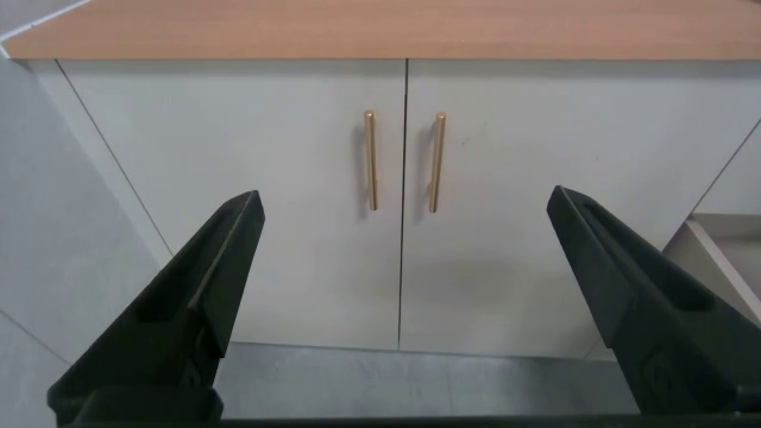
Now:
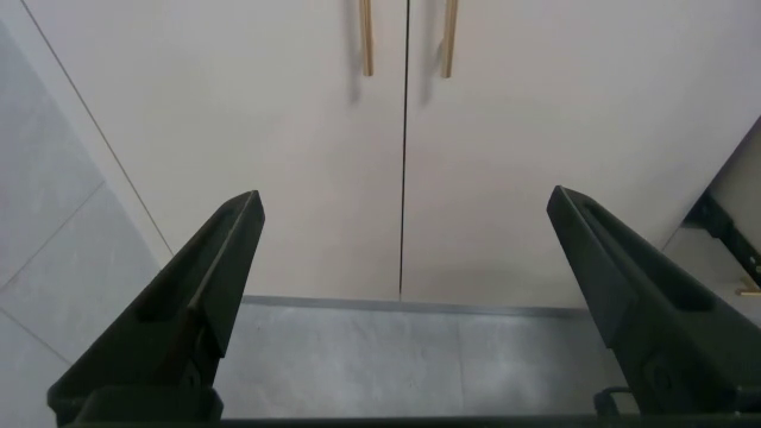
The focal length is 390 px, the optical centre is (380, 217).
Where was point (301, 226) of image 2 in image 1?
[316, 297]
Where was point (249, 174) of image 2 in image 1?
[275, 261]
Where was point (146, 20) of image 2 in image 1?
[200, 164]
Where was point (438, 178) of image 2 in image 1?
[429, 268]
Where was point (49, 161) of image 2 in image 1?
[118, 259]
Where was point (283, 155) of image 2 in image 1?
[304, 250]
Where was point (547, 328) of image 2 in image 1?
[525, 368]
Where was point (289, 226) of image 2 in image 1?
[306, 297]
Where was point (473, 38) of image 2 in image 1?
[454, 182]
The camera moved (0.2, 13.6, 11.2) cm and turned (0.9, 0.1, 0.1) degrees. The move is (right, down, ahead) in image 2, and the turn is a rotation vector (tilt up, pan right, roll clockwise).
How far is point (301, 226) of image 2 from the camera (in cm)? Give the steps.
In image 1: (316, 297)
Lens distortion: small
Without the rotation = (316, 297) rotated by (-0.9, -0.1, -0.1) degrees = (315, 304)
Parallax in y = 304 - 226 = 78 px
Pixels from centre = 304 - 217 = 87 px
Depth = (focal length * move down - pixels from centre * move ahead) / parallax = (390 * 13.6 - 87 * 11.2) / 78 = (5304 - 974.4) / 78 = 4329.6 / 78 = 55.5 cm
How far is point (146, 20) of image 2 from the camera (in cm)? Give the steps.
In image 1: (200, 164)
Lens distortion: small
Without the rotation = (200, 164) rotated by (-0.9, -0.1, -0.1) degrees = (199, 171)
Parallax in y = 171 - 20 = 151 px
Pixels from centre = 171 - 217 = -46 px
Depth = (focal length * move down - pixels from centre * move ahead) / parallax = (390 * 13.6 - (-46) * 11.2) / 151 = (5304 - (-515.2)) / 151 = 5819.2 / 151 = 38.5 cm
